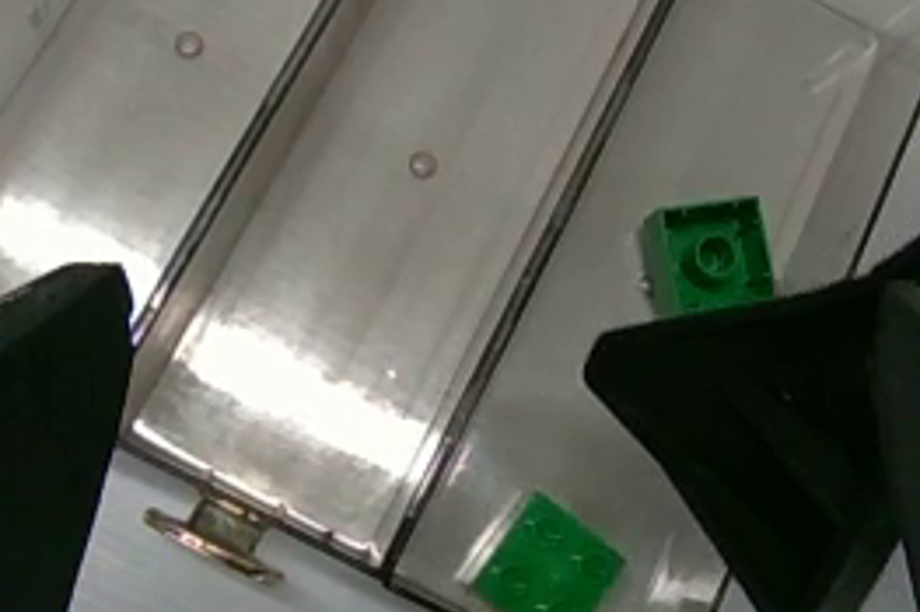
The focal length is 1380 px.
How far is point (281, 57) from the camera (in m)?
0.416
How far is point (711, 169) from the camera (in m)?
0.431
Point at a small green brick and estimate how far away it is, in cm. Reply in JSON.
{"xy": [554, 568], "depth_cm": 36.9}
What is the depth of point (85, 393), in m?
0.137
